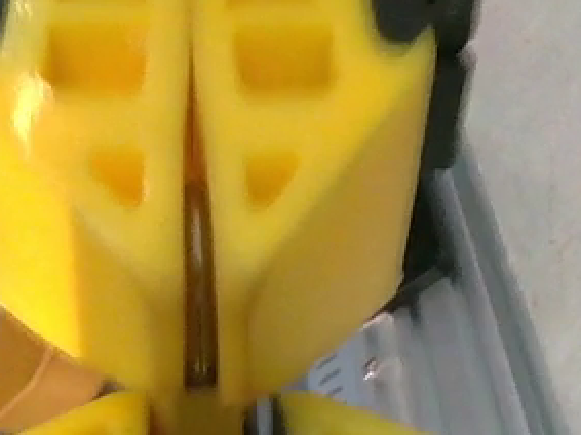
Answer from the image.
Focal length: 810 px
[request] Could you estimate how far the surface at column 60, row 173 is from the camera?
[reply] 7.2 cm.
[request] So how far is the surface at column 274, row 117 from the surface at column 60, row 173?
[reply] 2.1 cm.
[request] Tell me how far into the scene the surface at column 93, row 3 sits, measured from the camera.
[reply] 8.4 cm.
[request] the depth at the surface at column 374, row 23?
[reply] 8.6 cm.
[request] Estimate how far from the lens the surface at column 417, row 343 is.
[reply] 43.6 cm.
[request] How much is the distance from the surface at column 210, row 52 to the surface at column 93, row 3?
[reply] 1.5 cm.
